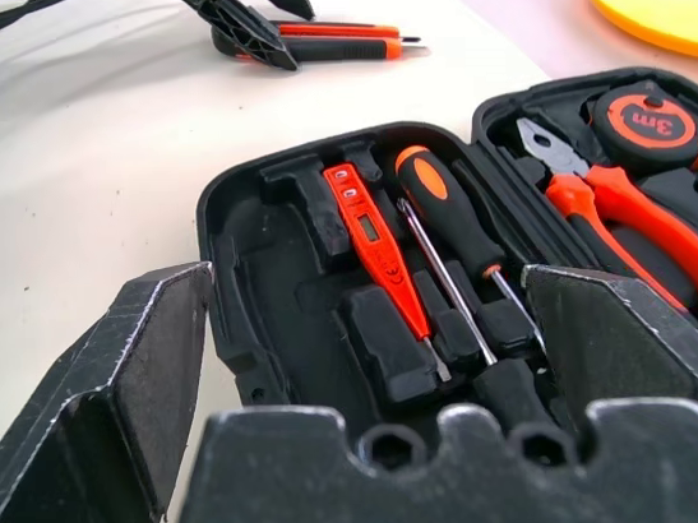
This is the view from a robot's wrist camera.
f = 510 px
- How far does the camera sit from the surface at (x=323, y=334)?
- 20.9 cm
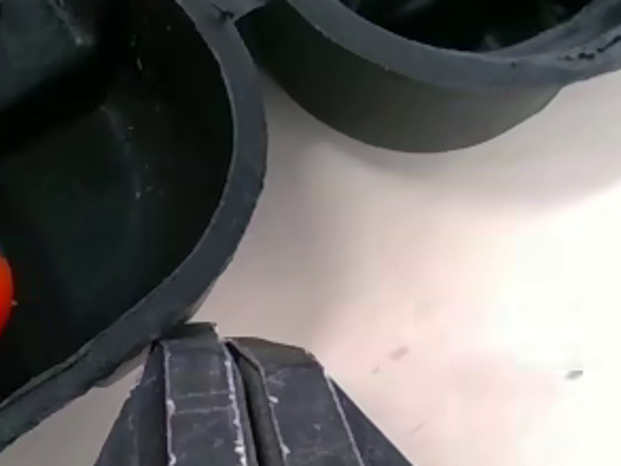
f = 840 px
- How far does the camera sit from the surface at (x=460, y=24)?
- 13.0 cm
